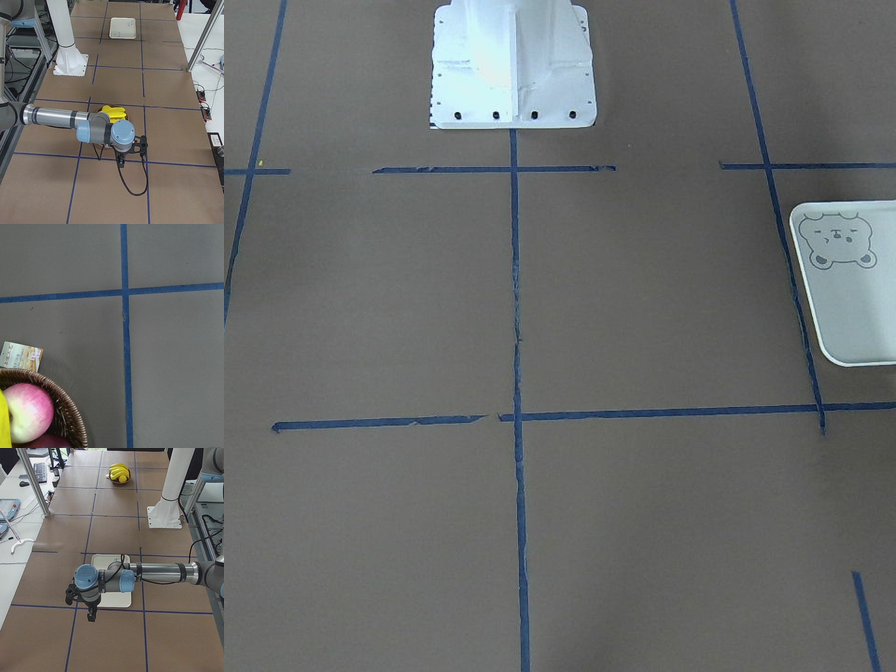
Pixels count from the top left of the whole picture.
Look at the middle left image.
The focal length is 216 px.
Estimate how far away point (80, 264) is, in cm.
35.3
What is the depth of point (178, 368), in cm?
33.0
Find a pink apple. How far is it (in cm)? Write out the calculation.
Position in the image: (25, 410)
Endpoints: (25, 383), (35, 439)
Apparent size = √((35 − 25)² + (439 − 383)²) = 57 px
Real size ≈ 7.8 cm
Distance = focal length × real size ÷ apparent size = 216 × 7.8 ÷ 57 = 29.6 cm
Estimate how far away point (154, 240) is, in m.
0.34
